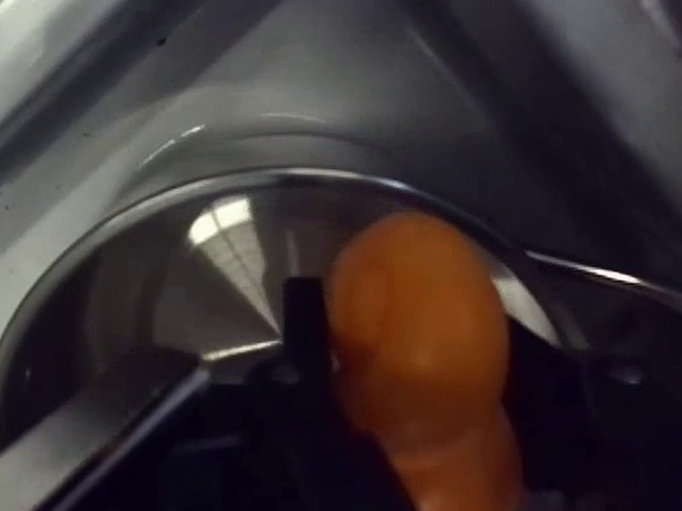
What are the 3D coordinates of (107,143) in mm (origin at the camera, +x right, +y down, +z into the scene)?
(-60, -29, 218)

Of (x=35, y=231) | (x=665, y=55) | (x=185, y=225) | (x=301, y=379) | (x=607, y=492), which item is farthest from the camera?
(x=35, y=231)

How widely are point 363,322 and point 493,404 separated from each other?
23mm

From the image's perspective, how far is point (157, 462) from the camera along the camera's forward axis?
105 mm

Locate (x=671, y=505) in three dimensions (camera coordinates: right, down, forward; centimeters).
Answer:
(3.4, 2.6, 9.6)

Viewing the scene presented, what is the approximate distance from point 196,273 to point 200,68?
0.051m

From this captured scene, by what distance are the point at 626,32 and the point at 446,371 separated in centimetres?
6.6

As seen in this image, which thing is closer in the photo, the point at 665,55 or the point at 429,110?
the point at 665,55

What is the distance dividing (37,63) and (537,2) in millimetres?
84

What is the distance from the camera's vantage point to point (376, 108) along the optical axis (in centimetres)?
21.8

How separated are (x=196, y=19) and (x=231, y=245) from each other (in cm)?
5.6

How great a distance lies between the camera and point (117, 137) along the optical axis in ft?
0.714

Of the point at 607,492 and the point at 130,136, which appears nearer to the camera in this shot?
the point at 607,492

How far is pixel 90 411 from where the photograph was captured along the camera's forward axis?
110 millimetres

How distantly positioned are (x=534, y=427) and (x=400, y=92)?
0.114 m

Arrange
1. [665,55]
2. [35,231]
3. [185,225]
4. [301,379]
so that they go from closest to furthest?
1. [301,379]
2. [665,55]
3. [185,225]
4. [35,231]

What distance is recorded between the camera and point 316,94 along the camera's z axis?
21.7 cm

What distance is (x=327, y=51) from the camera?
21.2 centimetres

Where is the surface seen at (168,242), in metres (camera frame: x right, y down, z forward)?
(-0.040, -0.003, 0.200)

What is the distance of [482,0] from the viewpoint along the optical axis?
15.3 centimetres

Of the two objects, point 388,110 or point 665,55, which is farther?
point 388,110

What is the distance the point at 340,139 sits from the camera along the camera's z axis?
0.210m

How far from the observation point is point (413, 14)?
0.209 m
